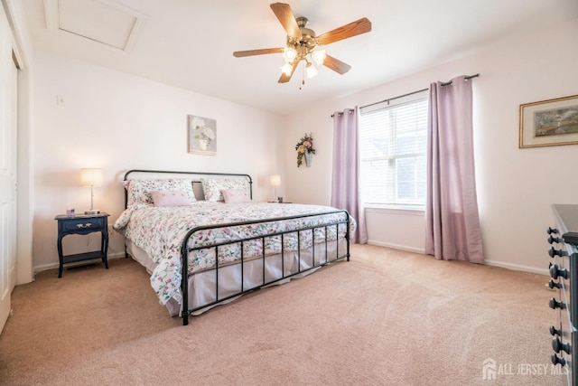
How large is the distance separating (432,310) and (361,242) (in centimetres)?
216

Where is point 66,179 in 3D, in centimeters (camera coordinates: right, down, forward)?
(-276, -17, 303)

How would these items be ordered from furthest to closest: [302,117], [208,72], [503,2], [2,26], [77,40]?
[302,117]
[208,72]
[77,40]
[503,2]
[2,26]

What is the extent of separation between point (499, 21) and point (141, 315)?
4.16 metres

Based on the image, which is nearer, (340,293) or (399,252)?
(340,293)

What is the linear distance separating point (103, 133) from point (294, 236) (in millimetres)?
2945

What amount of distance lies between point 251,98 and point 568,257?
450 centimetres

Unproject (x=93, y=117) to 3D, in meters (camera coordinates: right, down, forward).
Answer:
(-2.57, -1.00, 3.20)

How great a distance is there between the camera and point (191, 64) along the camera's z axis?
10.5 feet

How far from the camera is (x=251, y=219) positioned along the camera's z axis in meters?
2.14

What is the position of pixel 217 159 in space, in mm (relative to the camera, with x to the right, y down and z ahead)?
(-1297, -604, 4410)

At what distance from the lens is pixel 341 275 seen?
103 inches

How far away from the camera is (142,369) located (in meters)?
1.30

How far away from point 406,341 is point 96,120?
4.14m

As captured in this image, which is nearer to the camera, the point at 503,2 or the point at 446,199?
the point at 503,2

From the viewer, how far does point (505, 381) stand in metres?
1.22

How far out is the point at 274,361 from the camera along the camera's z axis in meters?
1.36

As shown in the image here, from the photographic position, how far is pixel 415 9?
2.22 meters

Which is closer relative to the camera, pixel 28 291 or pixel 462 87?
pixel 28 291

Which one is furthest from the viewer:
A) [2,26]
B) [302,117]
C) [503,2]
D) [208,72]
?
[302,117]

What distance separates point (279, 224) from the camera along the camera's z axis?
232cm

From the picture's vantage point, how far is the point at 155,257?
2049 millimetres

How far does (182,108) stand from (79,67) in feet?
4.24
